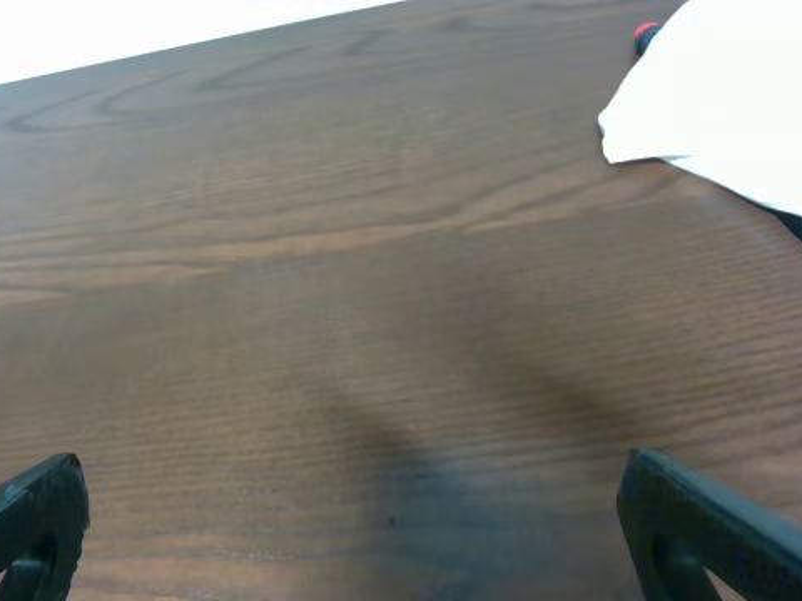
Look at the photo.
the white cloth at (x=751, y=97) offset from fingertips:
right: 0.242m; up: 0.047m; forward: 0.276m
